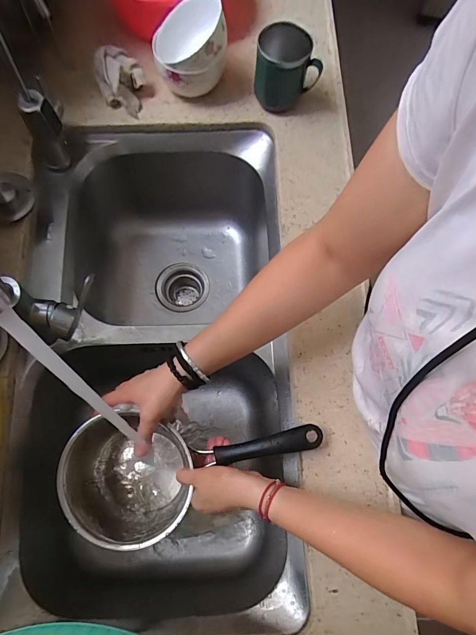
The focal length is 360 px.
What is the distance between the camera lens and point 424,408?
240 millimetres

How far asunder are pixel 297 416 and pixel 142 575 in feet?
1.22

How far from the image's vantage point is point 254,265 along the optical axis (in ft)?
2.51

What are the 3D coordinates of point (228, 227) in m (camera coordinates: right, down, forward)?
(-0.025, -0.166, 0.801)

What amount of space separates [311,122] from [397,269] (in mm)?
484

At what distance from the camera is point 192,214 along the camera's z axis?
30.53 inches

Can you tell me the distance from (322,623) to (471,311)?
384mm

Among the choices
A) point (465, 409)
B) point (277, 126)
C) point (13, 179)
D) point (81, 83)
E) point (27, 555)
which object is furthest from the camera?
point (81, 83)

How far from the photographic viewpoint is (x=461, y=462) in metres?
0.21

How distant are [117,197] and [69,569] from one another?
25.63 inches

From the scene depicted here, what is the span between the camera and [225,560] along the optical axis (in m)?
0.53

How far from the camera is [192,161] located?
704 mm

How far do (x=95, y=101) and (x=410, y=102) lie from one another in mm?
562

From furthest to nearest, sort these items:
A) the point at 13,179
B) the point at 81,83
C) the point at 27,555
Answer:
the point at 81,83 → the point at 13,179 → the point at 27,555

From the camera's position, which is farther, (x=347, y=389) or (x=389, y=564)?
(x=347, y=389)

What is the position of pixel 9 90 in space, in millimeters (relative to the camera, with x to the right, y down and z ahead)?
(-363, -337, 634)

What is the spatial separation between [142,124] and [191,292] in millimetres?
308

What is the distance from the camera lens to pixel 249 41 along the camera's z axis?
0.75m

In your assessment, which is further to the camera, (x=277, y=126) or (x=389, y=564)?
(x=277, y=126)

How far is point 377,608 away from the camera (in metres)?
0.37

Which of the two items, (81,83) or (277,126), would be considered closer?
(277,126)

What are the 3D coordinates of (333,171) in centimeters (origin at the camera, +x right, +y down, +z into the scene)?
(14.4, -20.9, 63.9)

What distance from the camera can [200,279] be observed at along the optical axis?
30.97 inches
